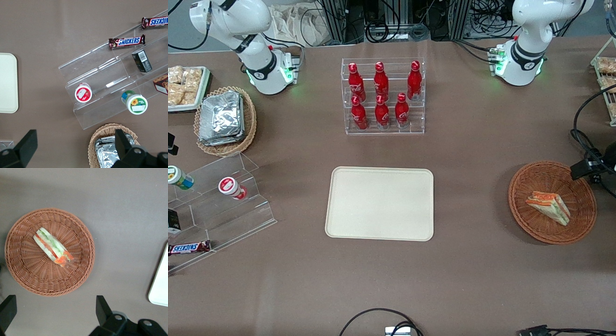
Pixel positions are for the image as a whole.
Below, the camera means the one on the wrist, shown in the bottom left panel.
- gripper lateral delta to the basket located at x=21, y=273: Left by 14.7 cm.
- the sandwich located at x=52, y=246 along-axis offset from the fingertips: 23.2 cm.
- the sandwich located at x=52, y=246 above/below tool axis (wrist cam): Up by 3.6 cm.
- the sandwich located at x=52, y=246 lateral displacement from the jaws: Left by 2.8 cm.
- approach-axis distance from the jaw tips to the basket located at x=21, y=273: 30.6 cm.
